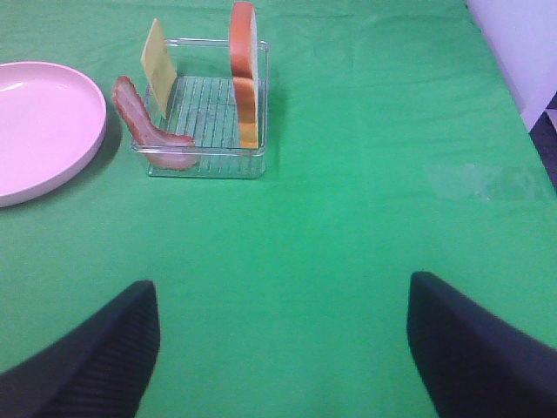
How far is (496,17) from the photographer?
61.8cm

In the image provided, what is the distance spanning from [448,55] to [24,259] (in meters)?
0.569

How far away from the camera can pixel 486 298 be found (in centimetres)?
38.3

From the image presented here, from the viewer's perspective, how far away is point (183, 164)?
454 millimetres

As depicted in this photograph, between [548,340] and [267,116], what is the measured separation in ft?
1.159

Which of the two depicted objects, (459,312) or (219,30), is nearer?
(459,312)

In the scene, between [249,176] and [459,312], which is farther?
[249,176]

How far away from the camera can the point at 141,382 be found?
105 mm

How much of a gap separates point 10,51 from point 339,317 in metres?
0.541

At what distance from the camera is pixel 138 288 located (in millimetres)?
108

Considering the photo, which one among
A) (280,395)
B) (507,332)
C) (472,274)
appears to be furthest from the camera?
(472,274)

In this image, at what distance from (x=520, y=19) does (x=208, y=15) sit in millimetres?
428

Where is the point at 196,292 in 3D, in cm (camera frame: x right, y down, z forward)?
(-7.1, 8.5, 37.7)

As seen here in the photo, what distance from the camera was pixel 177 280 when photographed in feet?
1.259

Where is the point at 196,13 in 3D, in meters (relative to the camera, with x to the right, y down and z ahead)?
(-0.123, -0.269, 0.655)

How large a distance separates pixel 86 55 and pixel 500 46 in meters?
0.562

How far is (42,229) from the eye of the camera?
0.411 meters

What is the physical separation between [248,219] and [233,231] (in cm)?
2.0

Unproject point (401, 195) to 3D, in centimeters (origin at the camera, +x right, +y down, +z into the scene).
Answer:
(12.7, 0.2, 45.2)

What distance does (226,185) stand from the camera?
452mm

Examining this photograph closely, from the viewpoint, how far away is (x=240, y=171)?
1.509 feet

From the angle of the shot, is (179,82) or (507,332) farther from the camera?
(179,82)

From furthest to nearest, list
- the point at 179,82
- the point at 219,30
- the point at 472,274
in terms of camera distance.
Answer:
the point at 219,30 > the point at 179,82 > the point at 472,274
